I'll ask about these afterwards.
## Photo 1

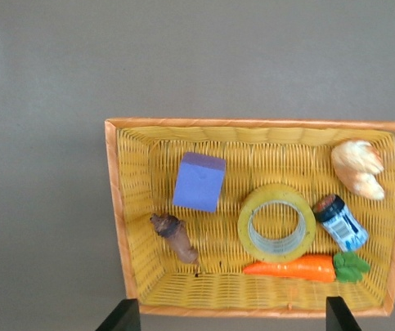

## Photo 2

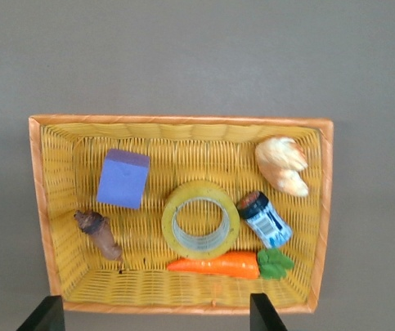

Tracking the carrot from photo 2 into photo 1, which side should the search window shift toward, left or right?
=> Right
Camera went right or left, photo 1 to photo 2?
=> Right
